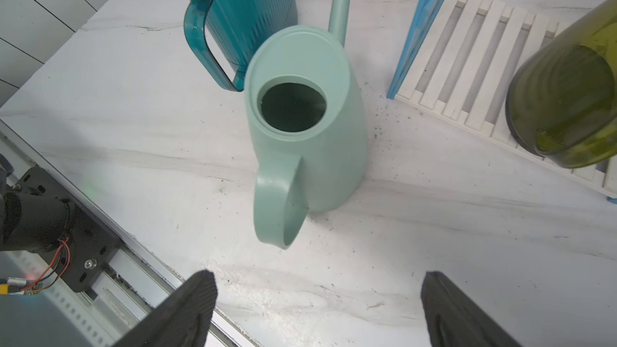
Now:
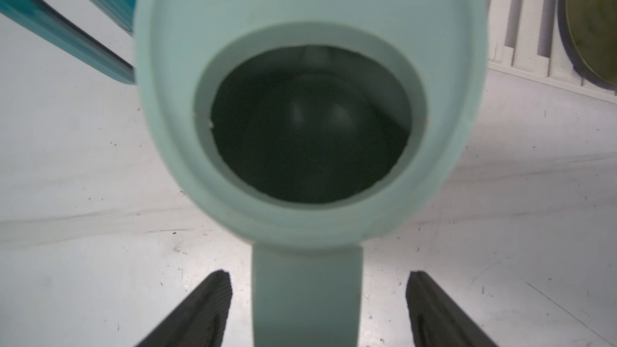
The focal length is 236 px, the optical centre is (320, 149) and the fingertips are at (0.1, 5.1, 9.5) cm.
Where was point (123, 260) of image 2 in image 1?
[190, 189]
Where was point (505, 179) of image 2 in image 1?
[447, 202]
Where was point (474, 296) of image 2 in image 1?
[405, 276]
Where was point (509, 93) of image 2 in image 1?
[463, 144]
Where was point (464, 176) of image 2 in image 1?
[416, 192]
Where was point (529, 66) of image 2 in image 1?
[477, 127]
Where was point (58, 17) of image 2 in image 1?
[210, 53]
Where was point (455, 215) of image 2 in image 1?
[403, 217]
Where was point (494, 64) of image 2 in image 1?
[451, 121]
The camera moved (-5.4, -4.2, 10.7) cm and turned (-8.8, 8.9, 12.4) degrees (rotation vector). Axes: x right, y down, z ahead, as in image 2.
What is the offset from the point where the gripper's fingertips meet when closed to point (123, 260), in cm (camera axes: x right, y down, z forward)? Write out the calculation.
In image 1: (190, 189)
Lens distortion: small
Corrected for the turn = (190, 189) rotated by (8.8, -8.9, -12.4) degrees = (151, 188)
Shift in y = 188 - 260 = -72 px
Pixels from centre = 188 - 149 = 39 px
Depth = (focal length × move down - pixels from centre × move ahead) / shift = (236 × (-4.2) - 39 × 10.7) / (-72) = (-991.2 - 417.3) / (-72) = -1408.5 / (-72) = 19.6 cm
Right of the camera ≈ -16.4 cm
Down from the camera ≈ 8.7 cm
From the fingertips = (right, down, depth) - fingertips = (-16.4, 8.7, 19.6) - (0.1, 5.1, 9.5) = (-16.5, 3.6, 10.1) cm
Between the fingers? no
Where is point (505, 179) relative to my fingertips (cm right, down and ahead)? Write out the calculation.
In image 1: (447, 202)
Lens distortion: small
Corrected for the turn = (447, 202) rotated by (8.8, -8.9, -12.4) degrees = (406, 141)
Shift in x = 406 - 505 = -99 px
Pixels from centre = 406 - 320 = 86 px
Depth = (focal length × move right - pixels from centre × move ahead) / shift = (236 × (-5.4) - 86 × 10.7) / (-99) = (-1274.4 - 920.2) / (-99) = -2194.6 / (-99) = 22.2 cm
Right of the camera ≈ 17.5 cm
Down from the camera ≈ 2.6 cm
From the fingertips = (right, down, depth) - fingertips = (17.5, 2.6, 22.2) - (0.1, 5.1, 9.5) = (17.4, -2.5, 12.7) cm
Between the fingers? no
